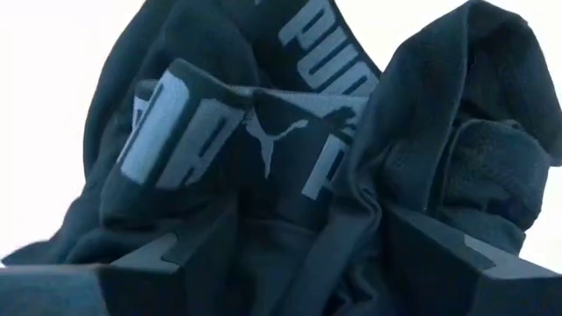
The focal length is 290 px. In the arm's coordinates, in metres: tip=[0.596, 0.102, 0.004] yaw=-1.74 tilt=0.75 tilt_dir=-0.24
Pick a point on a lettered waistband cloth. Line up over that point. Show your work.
Lettered waistband cloth: pixel (262, 132)
Spot straight below the gripper: (309, 209)
Gap right in the image ~ -0.019 m
Gap up in the image ~ 0.021 m
Image right, in the arm's axes = (cos(yaw), sin(yaw)) = (cos(-1.74), sin(-1.74)) = (-0.168, -0.986)
Image up, in the arm's axes = (-sin(yaw), cos(yaw)) = (0.986, -0.168)
Move = gap right * image right + gap up * image up = -0.019 * (-0.168, -0.986) + 0.021 * (0.986, -0.168) = (0.024, 0.015) m
Goal = tip + move = (0.596, 0.102) + (0.024, 0.015) = (0.620, 0.117) m
Length of the move = sqrt(0.024**2 + 0.015**2) = 0.028 m
Lined up to begin with (within 0.02 m)? 0.028 >= 0.02, so no
